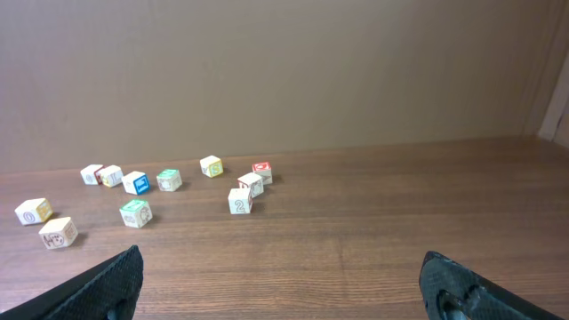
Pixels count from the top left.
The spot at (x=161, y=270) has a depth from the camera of 348 mm.
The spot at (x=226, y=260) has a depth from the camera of 356 mm.
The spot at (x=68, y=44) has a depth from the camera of 543 mm.
